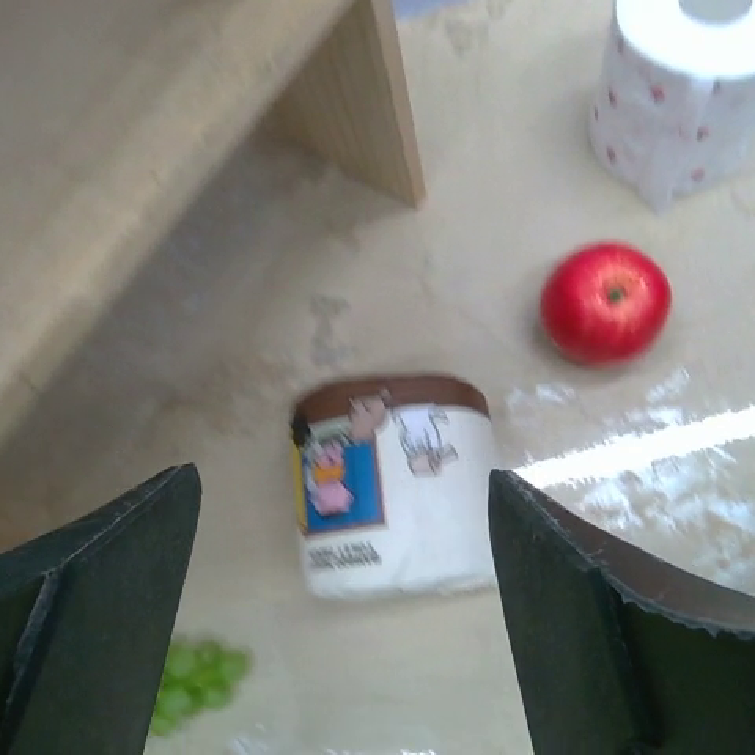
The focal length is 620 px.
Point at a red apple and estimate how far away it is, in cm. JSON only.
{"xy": [607, 298], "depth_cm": 35.3}
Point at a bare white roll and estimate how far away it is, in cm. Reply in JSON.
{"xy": [688, 85], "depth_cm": 34.3}
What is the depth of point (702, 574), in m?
0.368
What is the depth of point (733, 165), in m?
0.428
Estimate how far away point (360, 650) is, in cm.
39.1
